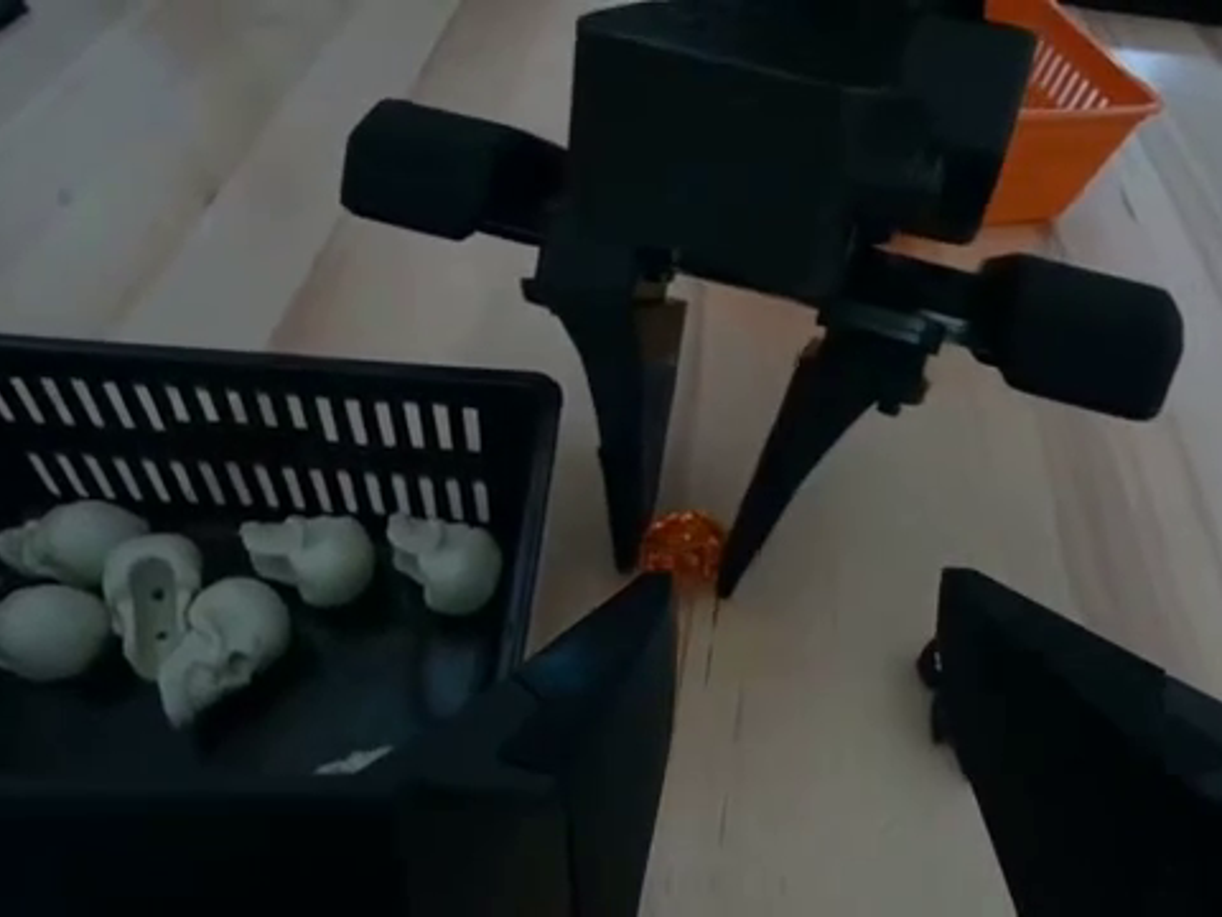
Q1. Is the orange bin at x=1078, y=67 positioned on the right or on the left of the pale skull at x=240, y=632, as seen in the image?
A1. right

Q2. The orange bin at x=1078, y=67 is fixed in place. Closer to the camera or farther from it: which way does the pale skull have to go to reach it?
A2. farther

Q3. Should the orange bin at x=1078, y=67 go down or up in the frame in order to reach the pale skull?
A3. down

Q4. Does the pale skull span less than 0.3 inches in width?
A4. nope

